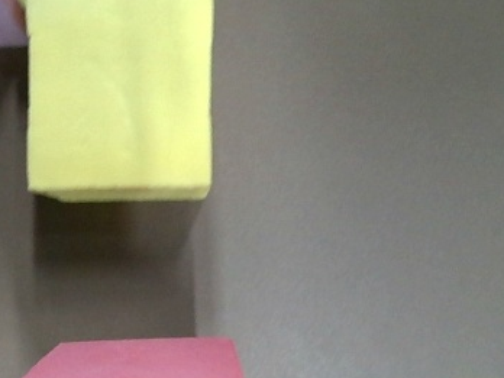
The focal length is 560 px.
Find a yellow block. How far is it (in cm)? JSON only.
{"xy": [120, 58], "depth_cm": 17.8}
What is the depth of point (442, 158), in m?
0.238
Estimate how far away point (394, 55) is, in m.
0.237
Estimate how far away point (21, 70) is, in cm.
23.7
